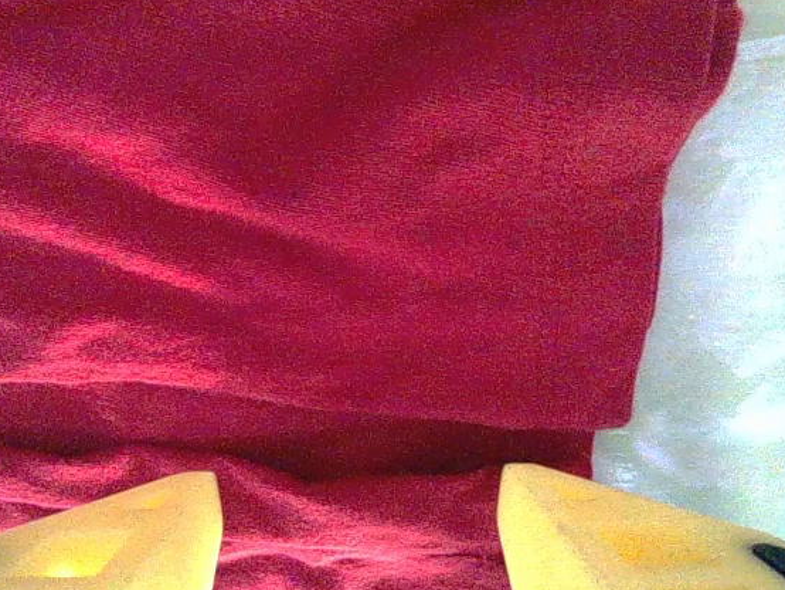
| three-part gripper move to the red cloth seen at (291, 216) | left: 2 cm, up: 3 cm and forward: 5 cm |
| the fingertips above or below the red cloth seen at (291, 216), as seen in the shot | below |
